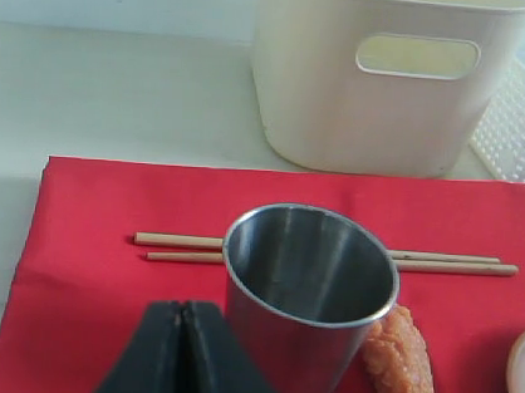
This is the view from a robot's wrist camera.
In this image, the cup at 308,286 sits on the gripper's right.
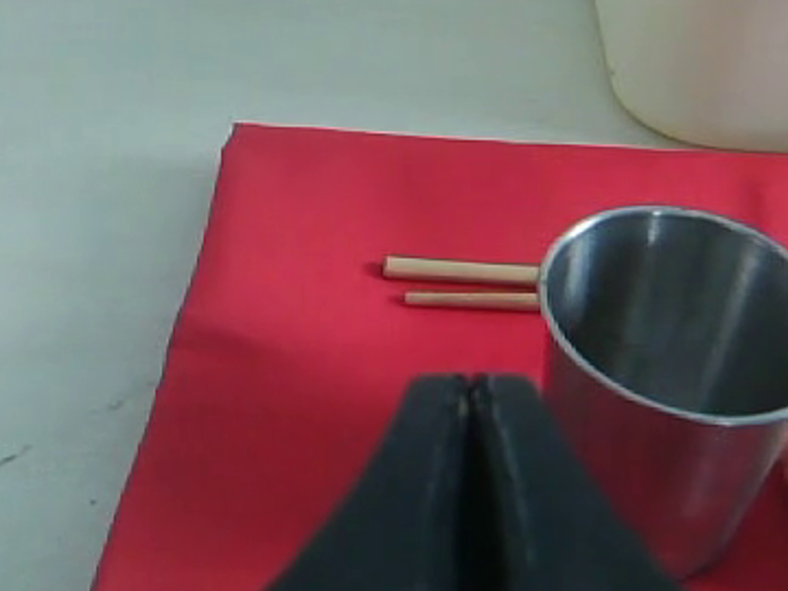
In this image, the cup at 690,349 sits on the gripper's right.
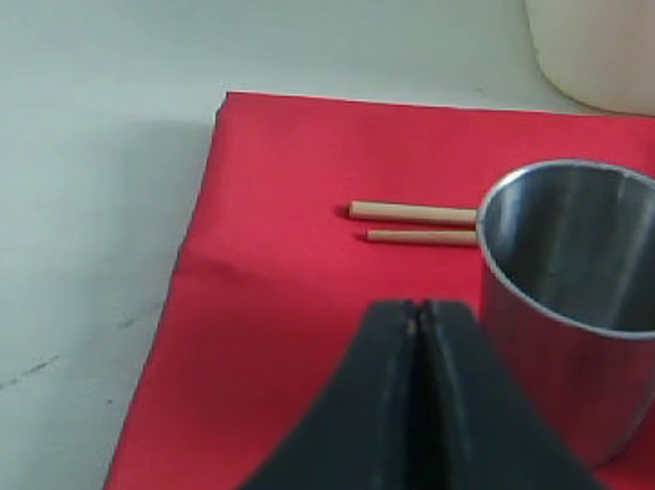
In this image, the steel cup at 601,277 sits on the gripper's right.
